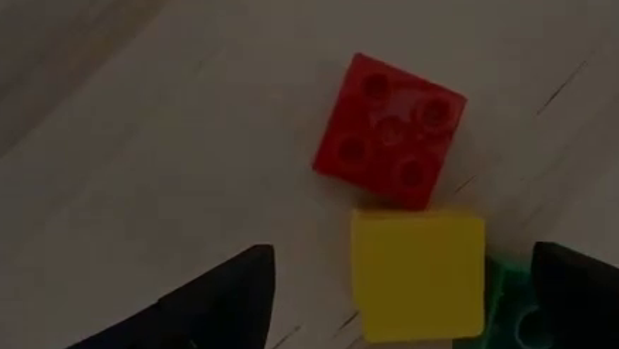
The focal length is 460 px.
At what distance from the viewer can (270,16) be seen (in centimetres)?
13.0

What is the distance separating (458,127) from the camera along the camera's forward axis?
5.20 inches

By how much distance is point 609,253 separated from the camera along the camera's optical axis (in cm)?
13.5

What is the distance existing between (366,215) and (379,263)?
1.5cm

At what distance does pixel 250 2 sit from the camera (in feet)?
0.426

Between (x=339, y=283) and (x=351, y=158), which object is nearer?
(x=351, y=158)

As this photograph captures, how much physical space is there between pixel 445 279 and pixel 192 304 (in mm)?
59

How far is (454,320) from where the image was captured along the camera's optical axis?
105 mm

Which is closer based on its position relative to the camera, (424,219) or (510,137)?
(424,219)

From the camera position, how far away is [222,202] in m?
0.134

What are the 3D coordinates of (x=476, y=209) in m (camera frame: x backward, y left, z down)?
(-0.134, -0.051, 0.011)

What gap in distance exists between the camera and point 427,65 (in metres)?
0.131

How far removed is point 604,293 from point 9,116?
0.485 ft

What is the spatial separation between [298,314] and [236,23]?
3.35 inches

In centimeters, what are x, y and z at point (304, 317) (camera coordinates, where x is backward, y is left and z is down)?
(-13.6, 0.1, 4.2)

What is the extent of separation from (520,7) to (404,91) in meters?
0.052

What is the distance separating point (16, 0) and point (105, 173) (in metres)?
0.050

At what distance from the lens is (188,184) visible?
0.438ft

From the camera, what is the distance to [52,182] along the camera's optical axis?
13.3 centimetres

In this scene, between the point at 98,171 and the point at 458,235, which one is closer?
the point at 458,235

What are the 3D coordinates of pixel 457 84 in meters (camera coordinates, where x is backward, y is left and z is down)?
(-0.131, -0.044, -0.027)
